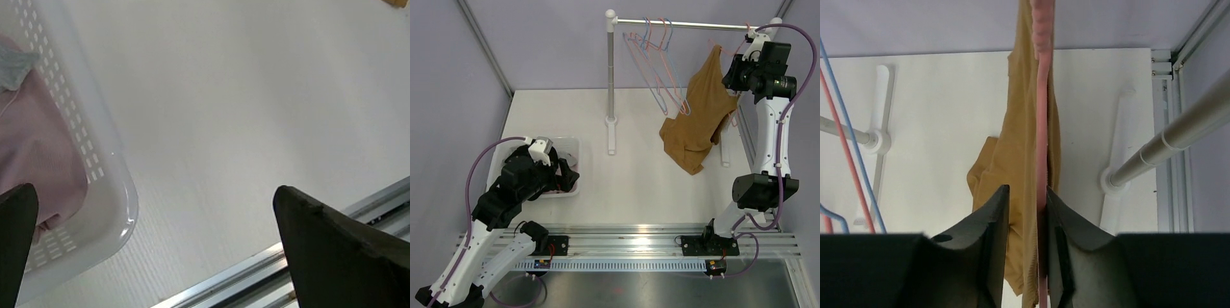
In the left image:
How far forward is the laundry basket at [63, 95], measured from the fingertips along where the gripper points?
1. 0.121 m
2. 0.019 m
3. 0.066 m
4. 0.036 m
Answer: 1. 0.121 m
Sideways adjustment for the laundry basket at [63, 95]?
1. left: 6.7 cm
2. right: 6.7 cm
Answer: 1. left: 6.7 cm
